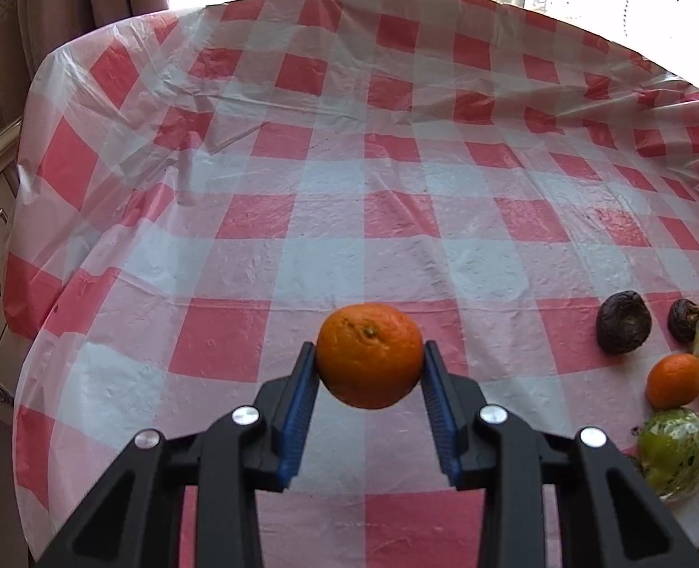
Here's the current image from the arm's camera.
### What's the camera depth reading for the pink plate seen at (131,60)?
not in view

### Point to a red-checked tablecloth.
(373,181)

